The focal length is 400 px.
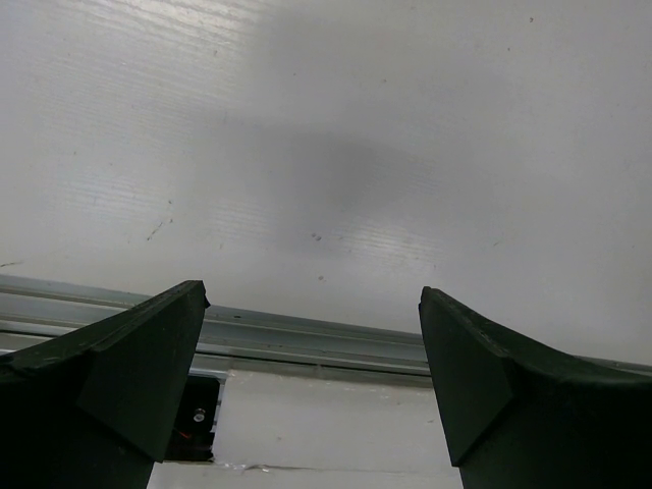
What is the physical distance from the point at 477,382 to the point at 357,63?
0.806 ft

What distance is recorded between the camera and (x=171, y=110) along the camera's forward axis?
277 millimetres

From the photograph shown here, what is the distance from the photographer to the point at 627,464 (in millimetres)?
52

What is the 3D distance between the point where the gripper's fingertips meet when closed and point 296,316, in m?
0.23

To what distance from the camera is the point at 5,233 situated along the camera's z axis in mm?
301

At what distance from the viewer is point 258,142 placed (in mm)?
294

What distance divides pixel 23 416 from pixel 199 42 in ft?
0.85

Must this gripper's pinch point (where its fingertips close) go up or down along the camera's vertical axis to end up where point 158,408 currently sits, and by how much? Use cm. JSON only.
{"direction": "down", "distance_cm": 2.8}

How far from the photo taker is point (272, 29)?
26.2 cm

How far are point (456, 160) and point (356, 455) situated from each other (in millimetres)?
356

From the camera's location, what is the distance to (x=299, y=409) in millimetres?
419

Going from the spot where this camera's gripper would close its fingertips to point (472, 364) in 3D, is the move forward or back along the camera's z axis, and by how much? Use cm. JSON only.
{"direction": "back", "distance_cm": 5.3}

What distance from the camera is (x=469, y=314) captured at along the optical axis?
0.11 m

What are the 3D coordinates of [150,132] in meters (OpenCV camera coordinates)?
(-0.124, -0.082, 0.281)

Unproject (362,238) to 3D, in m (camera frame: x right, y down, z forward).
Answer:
(0.031, -0.008, 0.342)

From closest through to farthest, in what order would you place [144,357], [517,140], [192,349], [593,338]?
[144,357], [192,349], [517,140], [593,338]

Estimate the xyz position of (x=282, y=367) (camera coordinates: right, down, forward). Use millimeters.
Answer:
(-44, 120, 404)

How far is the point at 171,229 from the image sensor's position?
0.32 m

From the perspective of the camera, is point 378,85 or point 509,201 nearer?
point 378,85

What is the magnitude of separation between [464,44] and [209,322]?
1.013ft

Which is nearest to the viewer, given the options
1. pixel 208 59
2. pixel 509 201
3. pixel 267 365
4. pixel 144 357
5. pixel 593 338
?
pixel 144 357

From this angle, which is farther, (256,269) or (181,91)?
(256,269)

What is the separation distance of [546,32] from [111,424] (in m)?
0.34

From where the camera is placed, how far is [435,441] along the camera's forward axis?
1.558 feet

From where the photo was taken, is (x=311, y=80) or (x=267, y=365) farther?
(x=267, y=365)

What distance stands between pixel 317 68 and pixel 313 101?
0.02m

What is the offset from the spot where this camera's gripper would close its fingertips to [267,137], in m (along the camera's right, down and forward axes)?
(-0.037, -0.098, 0.144)
